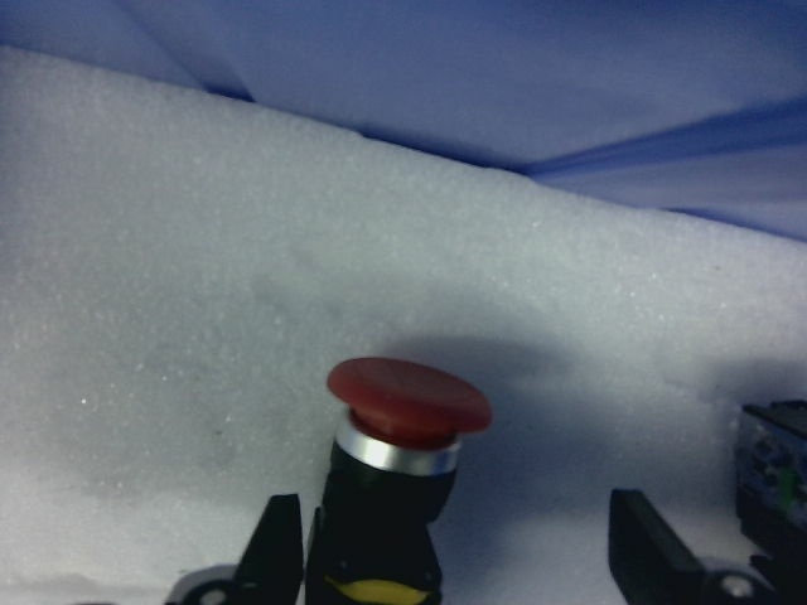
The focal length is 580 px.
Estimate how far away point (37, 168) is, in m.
0.14
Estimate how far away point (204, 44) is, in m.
0.11
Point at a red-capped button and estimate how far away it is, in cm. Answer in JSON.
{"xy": [407, 403], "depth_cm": 13.1}
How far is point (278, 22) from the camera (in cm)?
9.1
